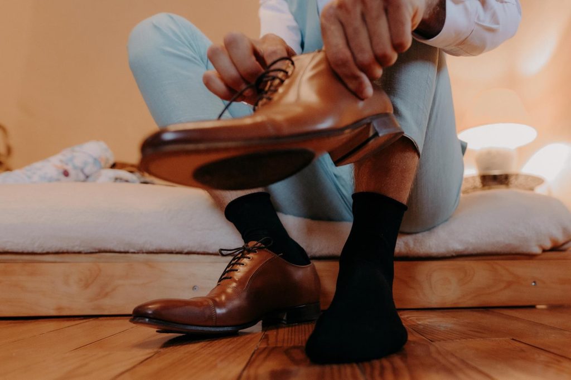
Edge to edge, the brown leather oxford shoe @ (275, 131) spans 11.3 centimeters.
The span of the shoe toe cap @ (177, 311) along its longest direction is 10.5 centimeters.
The maximum extent of the brown leather oxford shoe @ (275, 131) is roughly 27.2 centimeters.
Looking at the brown leather oxford shoe @ (275, 131) and the black sock @ (363, 289), the one further back is the black sock.
The shoe toe cap @ (177, 311) is at a depth of 70.1 centimeters.
From the black sock @ (363, 289) to the shoe toe cap @ (177, 311) it is 24.2 centimeters.
